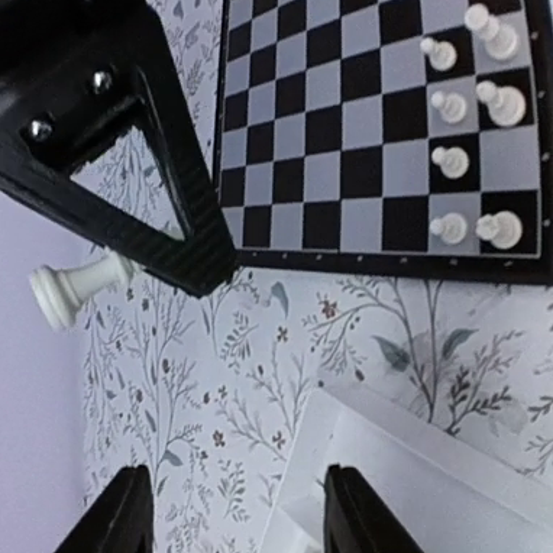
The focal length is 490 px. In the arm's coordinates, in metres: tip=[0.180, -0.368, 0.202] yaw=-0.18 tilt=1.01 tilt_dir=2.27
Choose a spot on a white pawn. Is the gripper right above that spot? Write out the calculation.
White pawn: at (505, 100)
Going straight down, the gripper lands at: (533, 368)
Gap right in the picture: about 0.006 m (as if seen from straight overhead; perspective puts the point's pixel left of the landing spot)
Gap up in the picture: about 0.130 m
Picture right, in the arm's axes = (cos(yaw), sin(yaw)) = (cos(-0.18), sin(-0.18)) = (0.984, -0.179)
Picture up, in the arm's axes = (-sin(yaw), cos(yaw)) = (0.179, 0.984)
Move = gap right * picture right + gap up * picture up = 0.006 * (0.984, -0.179) + 0.130 * (0.179, 0.984) = (0.029, 0.127) m
Goal = tip + move = (0.180, -0.368) + (0.029, 0.127) = (0.209, -0.241) m
Length of the move = sqrt(0.029^2 + 0.127^2) = 0.130 m
Lined up (within 0.02 m)? 0.130 >= 0.02, so no
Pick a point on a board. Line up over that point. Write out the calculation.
Board: at (329, 132)
Going straight down, the gripper lands at: (533, 368)
Gap right in the picture: about -0.120 m
Gap up in the picture: about 0.147 m
Picture right, in the arm's axes = (cos(yaw), sin(yaw)) = (cos(-0.18), sin(-0.18)) = (0.984, -0.179)
Picture up, in the arm's axes = (-sin(yaw), cos(yaw)) = (0.179, 0.984)
Move = gap right * picture right + gap up * picture up = -0.120 * (0.984, -0.179) + 0.147 * (0.179, 0.984) = (-0.092, 0.166) m
Goal = tip + move = (0.180, -0.368) + (-0.092, 0.166) = (0.088, -0.202) m
Length of the move = sqrt((-0.092)^2 + 0.166^2) = 0.190 m
Lined up before moving (within 0.02 m)? 0.190 >= 0.02, so no
